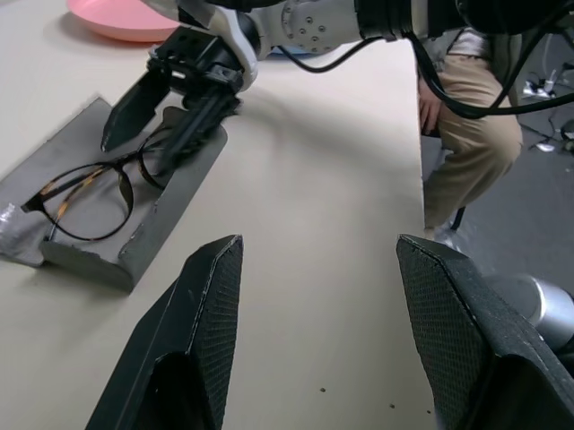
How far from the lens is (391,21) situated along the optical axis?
0.268 metres

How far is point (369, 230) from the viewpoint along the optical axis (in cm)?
26.1

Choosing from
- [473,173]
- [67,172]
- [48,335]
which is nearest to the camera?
[48,335]

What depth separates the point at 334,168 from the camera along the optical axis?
1.007 ft

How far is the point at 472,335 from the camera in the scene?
62mm

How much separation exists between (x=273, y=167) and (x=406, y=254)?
0.700ft

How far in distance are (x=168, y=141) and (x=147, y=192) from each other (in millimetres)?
46

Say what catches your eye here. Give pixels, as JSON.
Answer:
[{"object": "glasses", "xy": [85, 192]}]

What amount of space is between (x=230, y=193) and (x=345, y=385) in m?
0.160

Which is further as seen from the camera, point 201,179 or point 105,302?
point 201,179

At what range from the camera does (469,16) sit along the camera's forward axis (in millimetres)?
238

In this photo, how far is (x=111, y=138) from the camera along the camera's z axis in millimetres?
256

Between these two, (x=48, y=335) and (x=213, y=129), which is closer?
(x=48, y=335)

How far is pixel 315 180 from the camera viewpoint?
294 millimetres

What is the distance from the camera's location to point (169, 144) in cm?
23.6

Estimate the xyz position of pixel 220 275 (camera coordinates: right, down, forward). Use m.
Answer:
(-0.015, 0.013, 0.079)

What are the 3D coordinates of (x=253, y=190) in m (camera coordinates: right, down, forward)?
(-0.027, -0.022, 0.279)

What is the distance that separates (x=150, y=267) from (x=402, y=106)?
0.314 m
